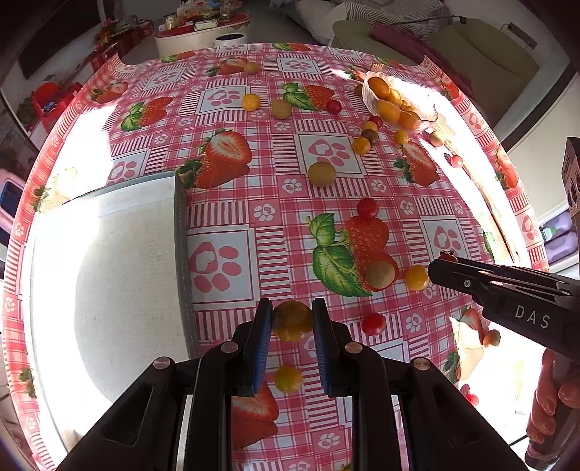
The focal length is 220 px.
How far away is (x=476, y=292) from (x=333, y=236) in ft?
0.436

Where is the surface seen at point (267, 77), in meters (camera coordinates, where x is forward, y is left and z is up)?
(0.290, 0.041, 0.282)

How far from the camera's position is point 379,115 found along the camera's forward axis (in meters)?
0.254

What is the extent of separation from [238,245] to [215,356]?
130 mm

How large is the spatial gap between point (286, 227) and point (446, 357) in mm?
217

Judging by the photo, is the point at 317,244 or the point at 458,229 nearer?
the point at 317,244

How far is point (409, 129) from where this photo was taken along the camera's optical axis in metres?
0.248

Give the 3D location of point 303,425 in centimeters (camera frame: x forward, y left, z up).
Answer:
(14.4, -1.0, -15.0)

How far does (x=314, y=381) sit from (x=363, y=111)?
13.86 inches

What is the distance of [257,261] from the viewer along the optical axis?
0.188 metres

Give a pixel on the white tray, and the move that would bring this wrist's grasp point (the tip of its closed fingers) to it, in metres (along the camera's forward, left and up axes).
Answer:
(109,254), offset (0.036, 0.181, 0.028)

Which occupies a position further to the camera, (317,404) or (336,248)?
(336,248)

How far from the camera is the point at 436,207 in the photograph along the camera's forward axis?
235 mm

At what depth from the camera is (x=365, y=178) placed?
0.766 feet

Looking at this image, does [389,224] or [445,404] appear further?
[389,224]

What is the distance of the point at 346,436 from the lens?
142 mm

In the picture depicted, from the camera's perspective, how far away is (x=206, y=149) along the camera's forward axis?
8.75 inches

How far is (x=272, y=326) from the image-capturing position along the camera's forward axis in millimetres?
114
